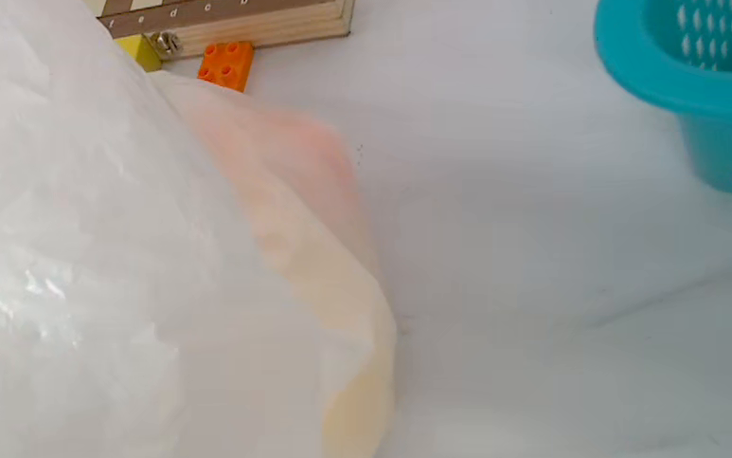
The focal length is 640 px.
1. I'd like the distance from the camera to point [80, 76]. Report lengths in mm. Number only.
140
2. I'd like the distance from the camera to point [90, 128]. Report lengths in mm. Number only.
136
3. I'd like the distance from the camera to point [564, 211]. Report lengths in mm. Number only.
328
4. I'd like the distance from the camera to point [596, 397]. Report lengths in mm. Number only.
291
5. I'd like the distance from the camera to point [554, 54]. Report lengths in mm. Number only.
365
